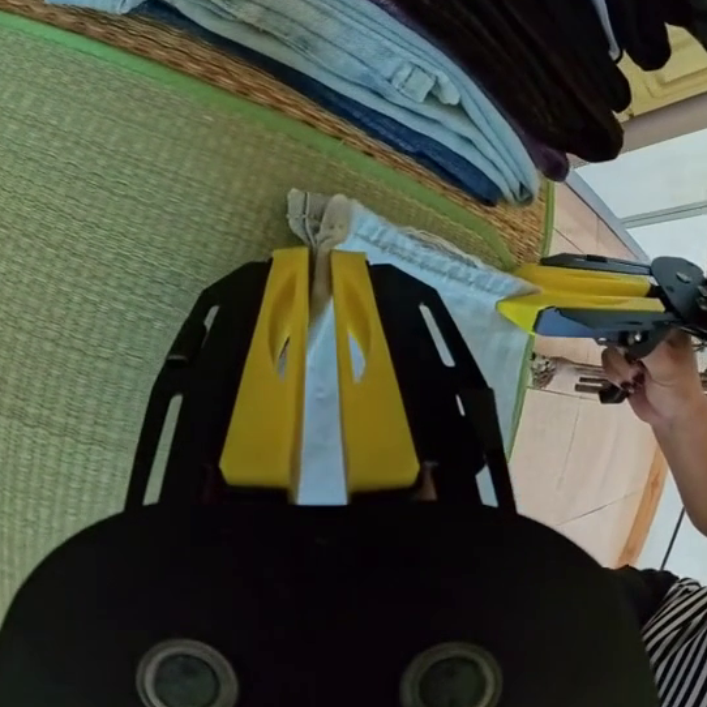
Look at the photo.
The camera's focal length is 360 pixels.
[INFO] the surface at (525, 465) distance from viewpoint: 137.9 centimetres
[INFO] sensor-to-surface at (38, 266) distance: 14.0 centimetres
[INFO] the surface at (197, 274) to the surface at (571, 77) straight line: 26.0 centimetres
[INFO] closer to viewer the surface at (607, 227) vs the surface at (522, 386): The surface at (522, 386)
